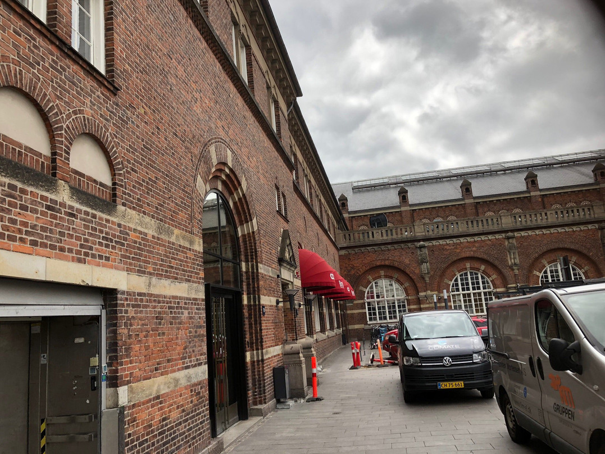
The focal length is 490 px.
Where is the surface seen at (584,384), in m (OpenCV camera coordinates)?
(2.49, 1.39, 4.30)

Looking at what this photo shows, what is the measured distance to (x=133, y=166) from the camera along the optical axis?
5818 millimetres

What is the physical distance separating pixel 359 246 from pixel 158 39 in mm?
30544

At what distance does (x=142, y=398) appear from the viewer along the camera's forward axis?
537cm

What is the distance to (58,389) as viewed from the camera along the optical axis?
497 centimetres

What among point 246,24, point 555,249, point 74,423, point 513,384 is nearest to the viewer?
point 74,423

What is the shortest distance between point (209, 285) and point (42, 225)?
4.03 meters

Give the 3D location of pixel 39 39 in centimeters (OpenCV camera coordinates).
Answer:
(-234, -167, 433)

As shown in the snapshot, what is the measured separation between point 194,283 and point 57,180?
10.3 feet

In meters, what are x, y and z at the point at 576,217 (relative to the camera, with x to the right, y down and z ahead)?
(18.84, -0.68, 33.55)

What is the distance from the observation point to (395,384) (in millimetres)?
13163

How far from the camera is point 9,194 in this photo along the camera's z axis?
379 cm

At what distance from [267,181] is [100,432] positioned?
8587 mm

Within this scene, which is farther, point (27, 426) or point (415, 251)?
point (415, 251)

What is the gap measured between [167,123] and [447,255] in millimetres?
30652

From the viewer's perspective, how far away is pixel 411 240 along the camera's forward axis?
116 ft

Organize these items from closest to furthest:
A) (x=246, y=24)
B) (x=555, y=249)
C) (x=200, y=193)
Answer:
(x=200, y=193) → (x=246, y=24) → (x=555, y=249)

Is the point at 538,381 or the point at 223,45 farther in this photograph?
the point at 223,45

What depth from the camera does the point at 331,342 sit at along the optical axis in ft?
83.2

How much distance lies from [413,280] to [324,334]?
14103 mm

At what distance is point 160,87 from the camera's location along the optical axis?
679cm

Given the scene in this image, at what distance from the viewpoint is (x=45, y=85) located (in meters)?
4.38

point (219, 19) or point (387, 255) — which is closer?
point (219, 19)
